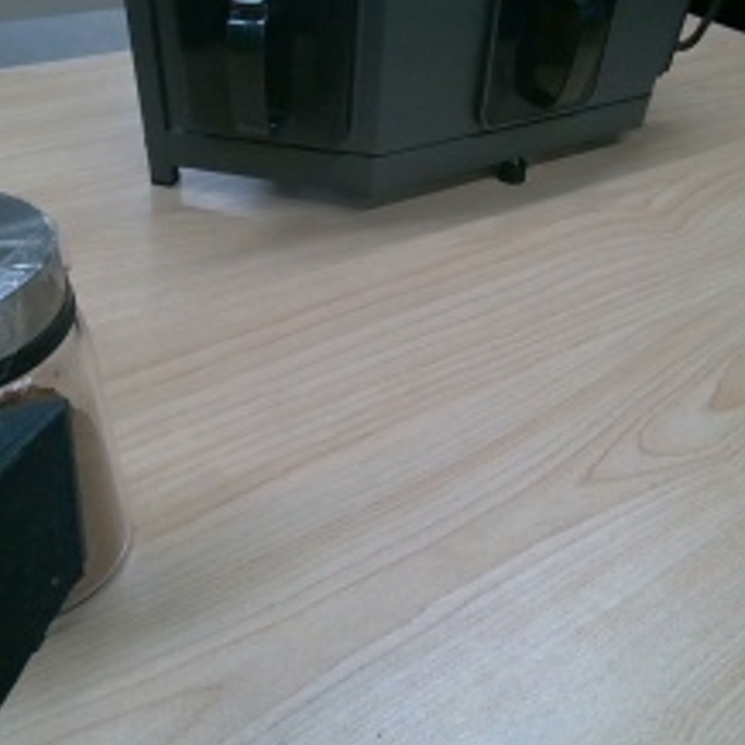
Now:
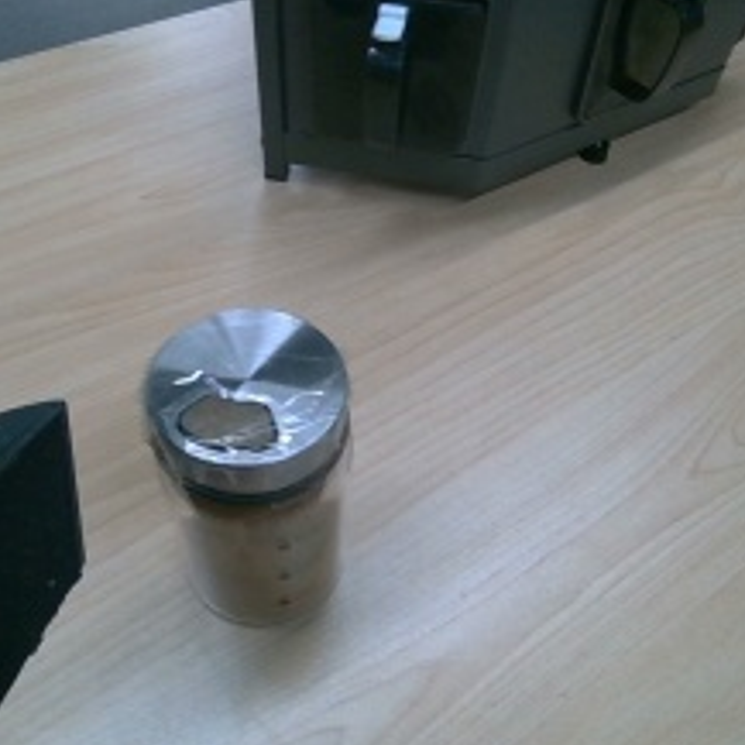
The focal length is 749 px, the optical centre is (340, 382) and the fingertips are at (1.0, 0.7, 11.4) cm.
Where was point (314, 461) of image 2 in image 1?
out of view
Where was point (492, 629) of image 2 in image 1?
[300, 649]
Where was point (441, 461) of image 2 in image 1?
[277, 456]
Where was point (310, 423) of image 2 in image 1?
out of view
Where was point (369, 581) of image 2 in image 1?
[152, 585]
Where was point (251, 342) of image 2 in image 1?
out of view
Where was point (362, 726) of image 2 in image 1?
out of view
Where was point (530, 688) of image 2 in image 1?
[338, 723]
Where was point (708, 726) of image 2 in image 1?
out of view
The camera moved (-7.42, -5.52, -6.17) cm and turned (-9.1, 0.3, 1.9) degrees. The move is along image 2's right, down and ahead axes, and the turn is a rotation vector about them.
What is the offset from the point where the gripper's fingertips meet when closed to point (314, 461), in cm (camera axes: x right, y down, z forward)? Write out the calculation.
Match in image 1: out of view, so can't triangulate
Depth ≈ 22.6 cm
Right of the camera = (x - centre x) · depth / focal length = (314 - 340) · 22.6 / 749 = -0.8 cm
Down from the camera = (y - centre y) · depth / focal length = (461 - 382) · 22.6 / 749 = 2.4 cm
From the fingertips = (right, down, depth) - fingertips = (-0.8, 2.4, 22.6) - (1.0, 0.7, 11.4) = (-1.8, 1.7, 11.2) cm
Between the fingers? no
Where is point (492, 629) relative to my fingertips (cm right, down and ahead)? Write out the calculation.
Match in image 1: (300, 649)
Lens distortion: small
Without the rotation = (300, 649) rotated by (9.1, -0.3, -1.9) degrees = (304, 522)
Shift in x = 304 - 492 = -188 px
Pixels from centre = 304 - 340 = -36 px
Depth = (focal length · move right - pixels from centre · move ahead) / shift = (749 · (-7.42) - (-36) · (-6.17)) / (-188) = (-5557.58 - 222.12) / (-188) = -5779.7 / (-188) = 30.7 cm
Right of the camera = (x - centre x) · depth / focal length = (492 - 340) · 30.7 / 749 = 6.2 cm
Down from the camera = (y - centre y) · depth / focal length = (629 - 382) · 30.7 / 749 = 10.1 cm
From the fingertips = (right, down, depth) - fingertips = (6.2, 10.1, 30.7) - (1.0, 0.7, 11.4) = (5.2, 9.4, 19.3) cm
Between the fingers? no
